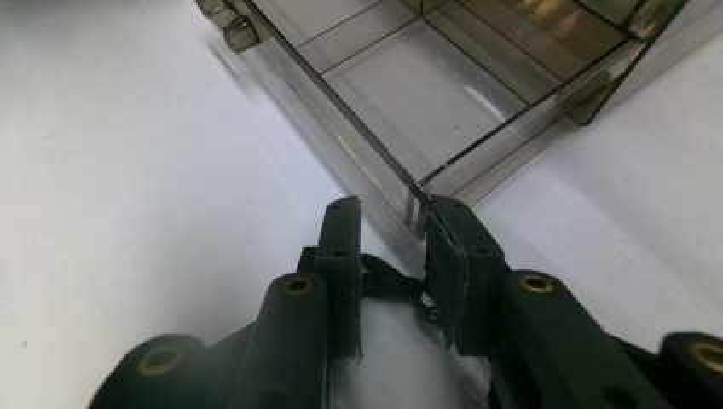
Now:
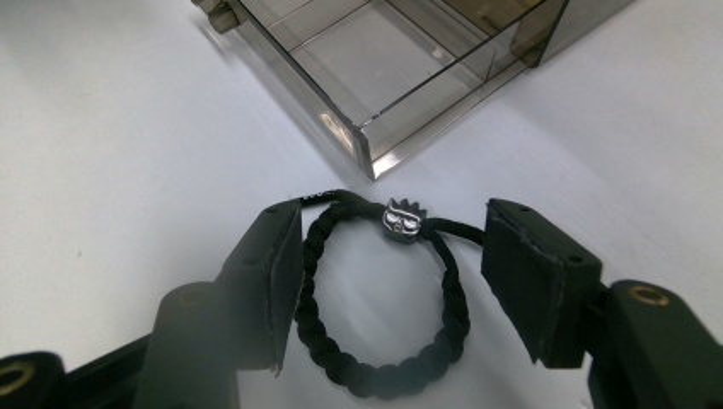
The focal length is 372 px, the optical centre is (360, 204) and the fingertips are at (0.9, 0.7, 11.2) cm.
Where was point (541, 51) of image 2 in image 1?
[596, 109]
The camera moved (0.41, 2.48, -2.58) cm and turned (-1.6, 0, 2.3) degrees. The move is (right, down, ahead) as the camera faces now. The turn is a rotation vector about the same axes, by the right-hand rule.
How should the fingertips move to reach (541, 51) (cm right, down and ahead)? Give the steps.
In image 1: (596, 109)
Lens distortion: small
Corrected for the turn = (596, 109) rotated by (1.6, 0, -2.3) degrees = (594, 88)
Shift in x = 594 - 541 = 53 px
Pixels from centre = 594 - 360 = 234 px
Depth = (focal length * move right - pixels from centre * move ahead) / shift = (372 * 0.41 - 234 * (-2.58)) / 53 = (152.52 - (-603.72)) / 53 = 756.24 / 53 = 14.3 cm
Right of the camera = (x - centre x) * depth / focal length = (541 - 360) * 14.3 / 372 = 7.0 cm
Down from the camera = (y - centre y) * depth / focal length = (51 - 204) * 14.3 / 372 = -5.9 cm
Offset = (right, down, depth) - fingertips = (7.0, -5.9, 14.3) - (0.9, 0.7, 11.2) = (6.1, -6.6, 3.1) cm
Is that point where the fingertips would close? no
